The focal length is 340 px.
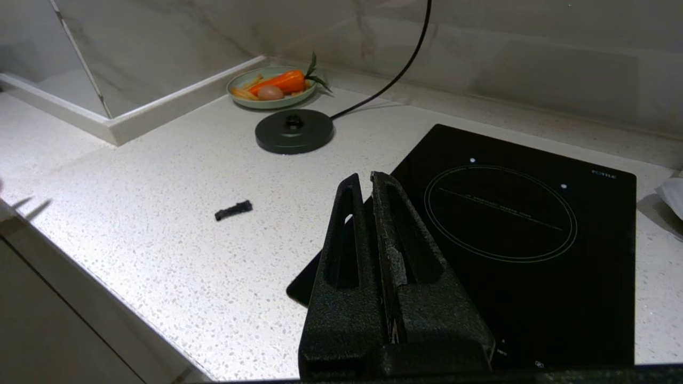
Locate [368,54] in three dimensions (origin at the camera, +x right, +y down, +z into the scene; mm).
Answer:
(57, -288, 716)

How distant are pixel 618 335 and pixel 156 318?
0.451 m

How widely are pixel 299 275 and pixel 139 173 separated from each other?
1.139 ft

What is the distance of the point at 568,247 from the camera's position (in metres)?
0.400

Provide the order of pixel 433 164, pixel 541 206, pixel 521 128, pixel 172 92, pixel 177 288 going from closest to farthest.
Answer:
pixel 177 288, pixel 541 206, pixel 433 164, pixel 521 128, pixel 172 92

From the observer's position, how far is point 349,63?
0.755 meters

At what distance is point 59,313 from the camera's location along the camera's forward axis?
0.677 m

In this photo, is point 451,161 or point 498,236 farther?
point 451,161

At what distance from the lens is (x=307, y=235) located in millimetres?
436

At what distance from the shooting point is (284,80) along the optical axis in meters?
0.723

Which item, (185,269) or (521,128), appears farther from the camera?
(521,128)

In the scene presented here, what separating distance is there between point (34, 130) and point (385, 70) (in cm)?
71.0

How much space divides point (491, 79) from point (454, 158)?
0.182 m

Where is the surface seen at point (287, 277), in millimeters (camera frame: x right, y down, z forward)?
(-61, 95, 387)

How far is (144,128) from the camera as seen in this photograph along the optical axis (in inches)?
25.48

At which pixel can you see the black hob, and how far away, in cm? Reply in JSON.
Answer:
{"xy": [523, 239], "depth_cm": 41.1}

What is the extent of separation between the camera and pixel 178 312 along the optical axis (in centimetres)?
35.7

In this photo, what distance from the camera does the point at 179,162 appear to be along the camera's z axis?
57.3 centimetres
